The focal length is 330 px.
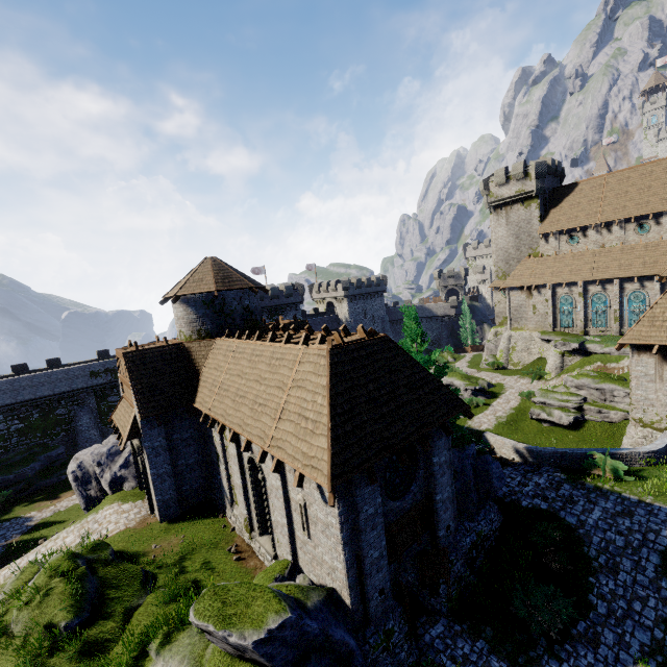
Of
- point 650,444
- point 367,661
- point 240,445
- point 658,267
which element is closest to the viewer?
point 367,661

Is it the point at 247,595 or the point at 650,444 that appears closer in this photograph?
the point at 247,595

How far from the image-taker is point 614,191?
36469 mm

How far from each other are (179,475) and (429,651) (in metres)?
13.9

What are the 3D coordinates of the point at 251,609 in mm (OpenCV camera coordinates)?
(-2143, 7220, 8734)

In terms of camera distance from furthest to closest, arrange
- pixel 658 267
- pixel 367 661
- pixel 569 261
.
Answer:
1. pixel 569 261
2. pixel 658 267
3. pixel 367 661

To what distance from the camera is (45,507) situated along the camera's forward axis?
93.2 feet

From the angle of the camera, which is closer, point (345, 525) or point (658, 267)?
point (345, 525)

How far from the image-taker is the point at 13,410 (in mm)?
34875

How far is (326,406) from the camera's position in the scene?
10.1 m

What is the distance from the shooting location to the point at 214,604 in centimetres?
887

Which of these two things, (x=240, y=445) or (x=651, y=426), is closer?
(x=240, y=445)

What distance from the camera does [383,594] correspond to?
1061 cm

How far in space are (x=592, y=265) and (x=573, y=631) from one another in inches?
1403

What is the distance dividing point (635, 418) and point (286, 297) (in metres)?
41.2

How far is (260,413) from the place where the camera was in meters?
12.8

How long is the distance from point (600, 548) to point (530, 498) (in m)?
3.03

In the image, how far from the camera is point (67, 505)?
2806 centimetres

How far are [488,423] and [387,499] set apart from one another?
21.3m

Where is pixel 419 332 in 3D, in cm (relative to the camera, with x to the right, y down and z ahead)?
(441, -3, 1711)

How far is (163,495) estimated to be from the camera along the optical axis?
1758cm

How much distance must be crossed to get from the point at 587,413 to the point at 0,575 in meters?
38.9

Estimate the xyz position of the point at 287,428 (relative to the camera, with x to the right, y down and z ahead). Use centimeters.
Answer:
(-155, 319, 1116)
